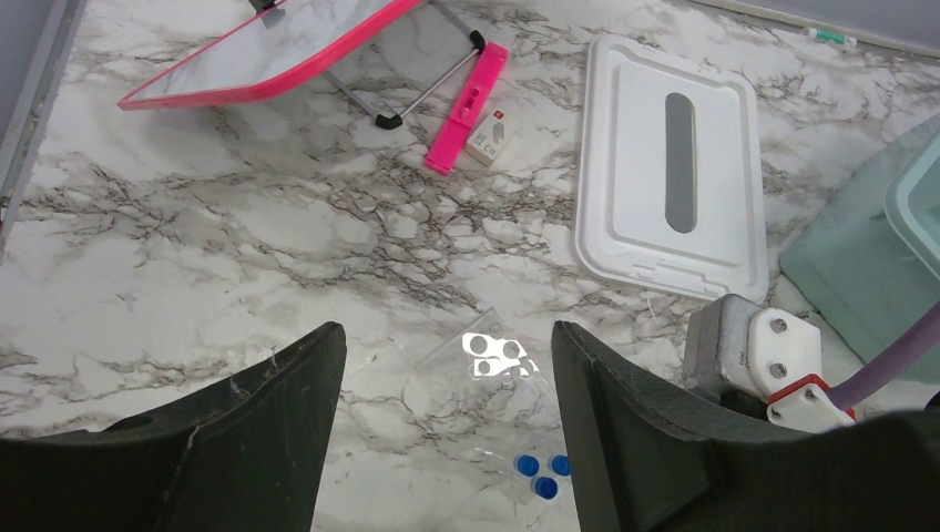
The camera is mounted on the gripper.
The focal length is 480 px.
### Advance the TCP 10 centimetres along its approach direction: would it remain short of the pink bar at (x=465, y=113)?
yes

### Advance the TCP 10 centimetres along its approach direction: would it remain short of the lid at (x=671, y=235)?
yes

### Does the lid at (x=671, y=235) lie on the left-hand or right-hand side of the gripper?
Right, I think.

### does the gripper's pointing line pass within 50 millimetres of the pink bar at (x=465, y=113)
no

